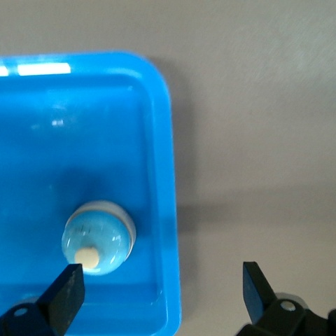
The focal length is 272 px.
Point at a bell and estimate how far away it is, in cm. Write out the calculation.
Location: (97, 238)
Opposite edges: (69, 217), (127, 257)
Span in the image = √((127 − 69)² + (257 − 217)²) = 70 px
Real span ≈ 6.2 cm
Distance from the camera = focal length × real span / span in the image = 272 × 6.2 / 70 = 24.1 cm
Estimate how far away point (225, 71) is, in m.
0.213
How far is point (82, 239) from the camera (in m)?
0.220
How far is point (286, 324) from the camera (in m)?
0.093
